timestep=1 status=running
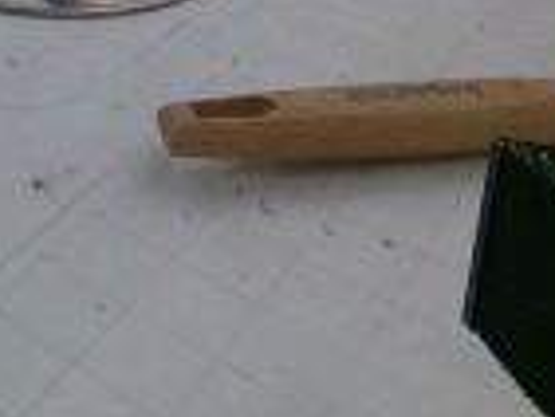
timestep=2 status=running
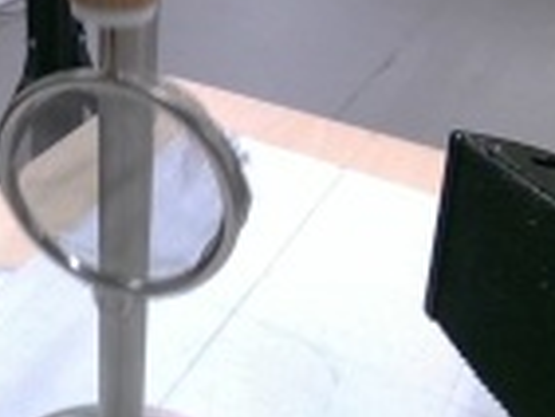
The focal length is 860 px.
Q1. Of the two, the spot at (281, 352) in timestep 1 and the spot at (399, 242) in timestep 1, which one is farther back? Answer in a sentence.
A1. The spot at (399, 242) in timestep 1 is the farther one.

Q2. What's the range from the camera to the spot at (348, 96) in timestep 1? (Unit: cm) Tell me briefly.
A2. Estimated at 24.2 centimeters.

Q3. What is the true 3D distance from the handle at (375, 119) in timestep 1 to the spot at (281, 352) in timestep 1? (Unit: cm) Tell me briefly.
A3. Somewhere around 7.4 centimeters.

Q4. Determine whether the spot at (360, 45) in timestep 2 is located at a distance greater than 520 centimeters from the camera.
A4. No

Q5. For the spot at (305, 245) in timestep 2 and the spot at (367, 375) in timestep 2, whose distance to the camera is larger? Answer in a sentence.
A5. The spot at (305, 245) in timestep 2 is further.

